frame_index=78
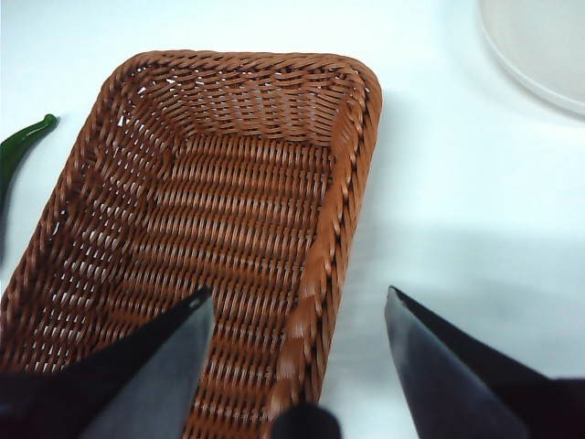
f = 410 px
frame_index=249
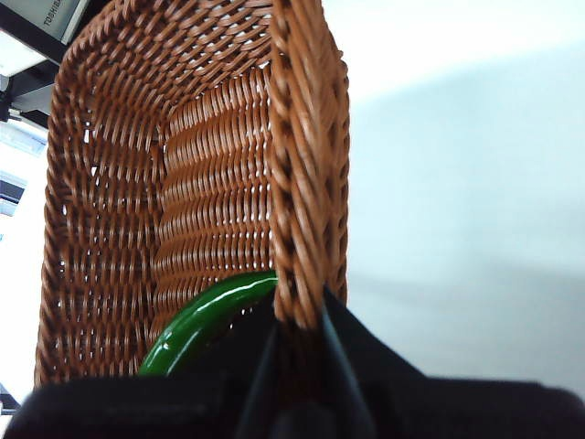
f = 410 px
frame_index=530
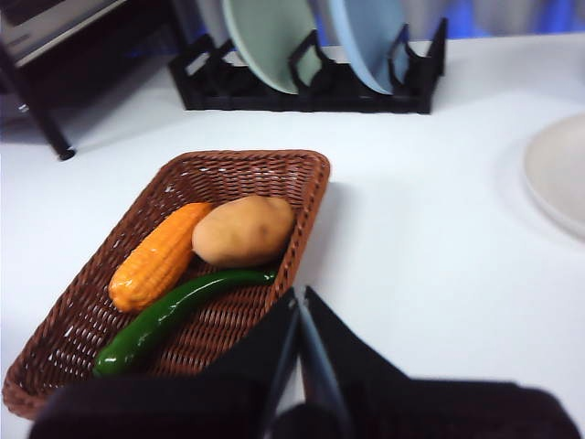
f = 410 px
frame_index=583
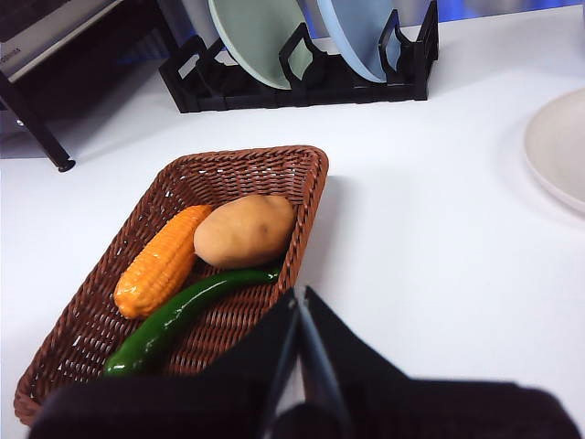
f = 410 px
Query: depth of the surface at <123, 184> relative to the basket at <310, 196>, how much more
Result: 21.7 cm.
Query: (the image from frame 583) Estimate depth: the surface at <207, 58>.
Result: 65.7 cm.
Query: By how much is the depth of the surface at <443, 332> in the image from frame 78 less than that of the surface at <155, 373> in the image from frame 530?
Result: 24.3 cm.
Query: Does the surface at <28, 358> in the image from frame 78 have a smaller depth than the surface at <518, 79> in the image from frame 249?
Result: Yes.
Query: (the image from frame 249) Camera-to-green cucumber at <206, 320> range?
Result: 17.1 cm.
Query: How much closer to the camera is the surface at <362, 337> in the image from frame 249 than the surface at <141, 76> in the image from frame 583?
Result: 76.7 cm.
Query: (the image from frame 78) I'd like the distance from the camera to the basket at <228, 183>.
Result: 30.6 cm.
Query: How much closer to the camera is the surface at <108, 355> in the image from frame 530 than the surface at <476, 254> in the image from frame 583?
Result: 5.0 cm.
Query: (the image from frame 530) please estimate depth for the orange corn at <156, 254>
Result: 36.7 cm.
